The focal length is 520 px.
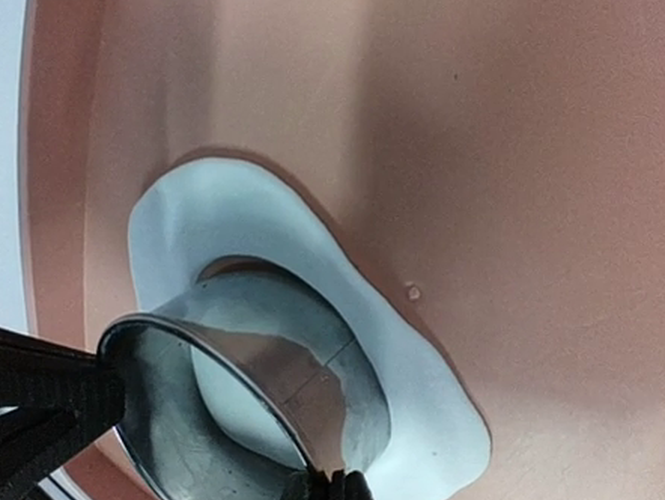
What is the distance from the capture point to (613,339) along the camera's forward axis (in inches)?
3.44

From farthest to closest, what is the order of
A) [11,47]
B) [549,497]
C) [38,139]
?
[11,47], [38,139], [549,497]

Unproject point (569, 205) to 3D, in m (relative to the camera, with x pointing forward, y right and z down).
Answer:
(0.084, 0.042, -0.008)

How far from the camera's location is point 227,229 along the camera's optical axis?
12.3cm

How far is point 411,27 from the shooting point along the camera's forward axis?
3.44 inches

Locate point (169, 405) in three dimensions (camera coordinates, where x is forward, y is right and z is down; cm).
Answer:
(13.6, -4.6, 4.4)

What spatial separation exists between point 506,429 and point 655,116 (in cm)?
7.2

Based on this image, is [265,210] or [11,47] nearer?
[265,210]

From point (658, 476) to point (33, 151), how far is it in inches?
7.08

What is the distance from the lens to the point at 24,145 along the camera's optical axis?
0.425 ft

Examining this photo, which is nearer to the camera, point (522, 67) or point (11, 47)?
point (522, 67)

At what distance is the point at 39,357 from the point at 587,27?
12.9cm

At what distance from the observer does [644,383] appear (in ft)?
0.28

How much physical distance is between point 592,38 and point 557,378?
0.212 ft

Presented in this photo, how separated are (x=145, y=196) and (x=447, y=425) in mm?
97

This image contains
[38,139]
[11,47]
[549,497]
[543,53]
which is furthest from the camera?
[11,47]

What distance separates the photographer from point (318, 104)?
4.02 inches

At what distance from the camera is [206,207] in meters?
0.12

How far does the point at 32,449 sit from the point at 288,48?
11.0 cm

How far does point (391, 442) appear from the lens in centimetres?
12.0

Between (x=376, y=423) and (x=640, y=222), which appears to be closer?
(x=640, y=222)

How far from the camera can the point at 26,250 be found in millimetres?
149

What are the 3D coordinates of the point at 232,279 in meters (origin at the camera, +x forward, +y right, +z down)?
(0.121, -0.024, 0.007)
